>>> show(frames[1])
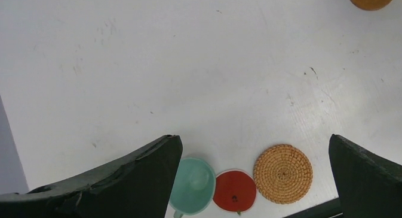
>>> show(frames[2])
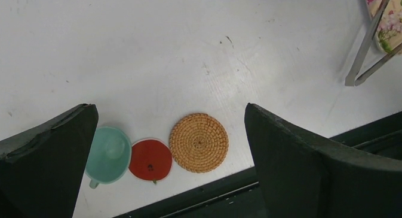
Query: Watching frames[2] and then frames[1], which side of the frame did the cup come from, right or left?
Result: left
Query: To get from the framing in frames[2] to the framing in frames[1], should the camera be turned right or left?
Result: left
